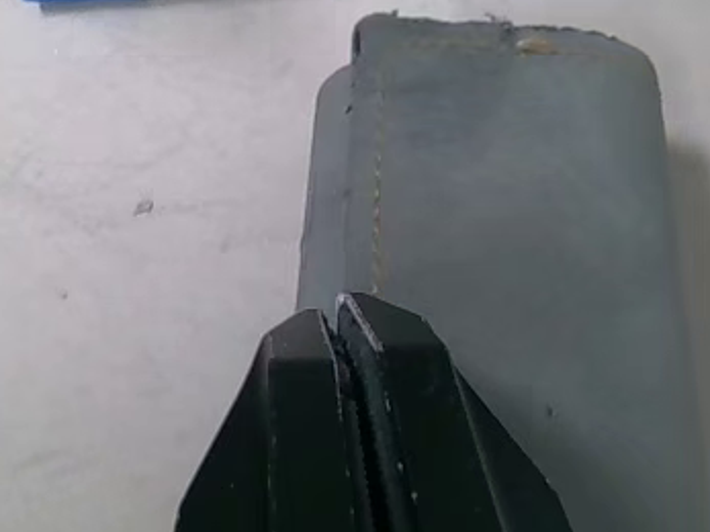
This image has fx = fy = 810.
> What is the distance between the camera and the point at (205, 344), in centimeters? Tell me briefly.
Maybe 15.6 centimeters.
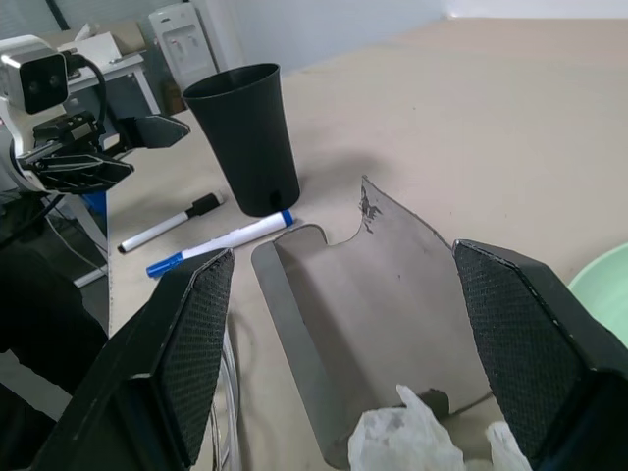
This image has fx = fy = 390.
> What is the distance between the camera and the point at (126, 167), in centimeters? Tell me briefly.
Maybe 29.9 centimeters.
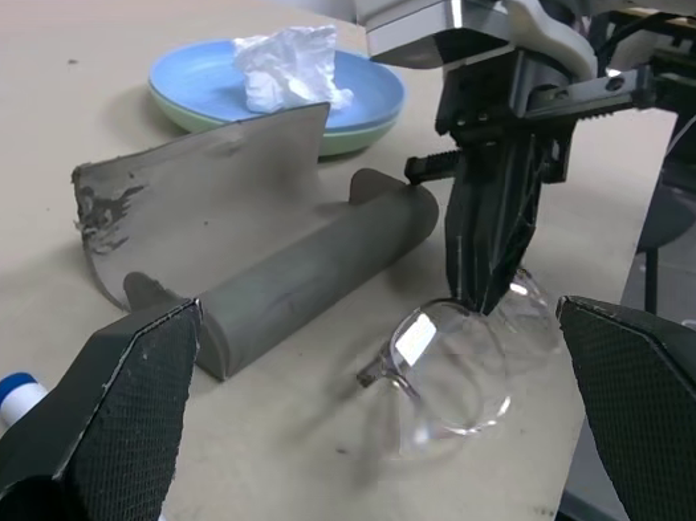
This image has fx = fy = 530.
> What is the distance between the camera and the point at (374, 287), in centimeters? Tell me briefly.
Maybe 23.8 centimeters.
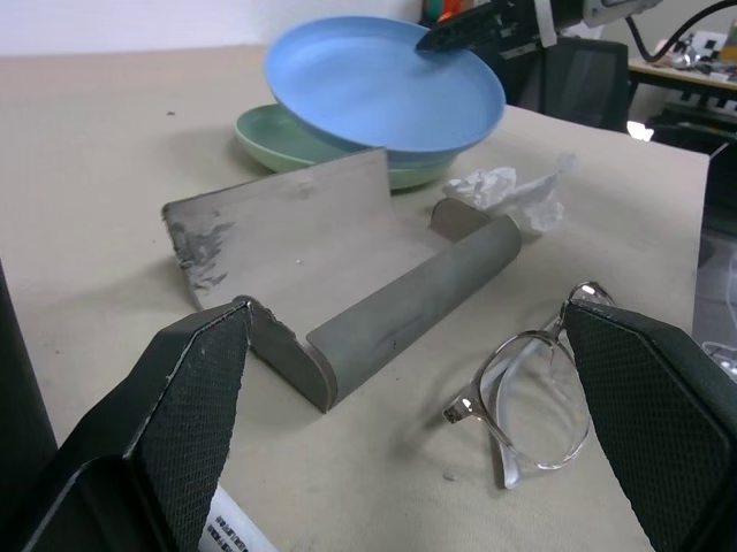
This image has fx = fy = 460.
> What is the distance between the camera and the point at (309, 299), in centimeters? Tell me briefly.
Maybe 22.0 centimeters.
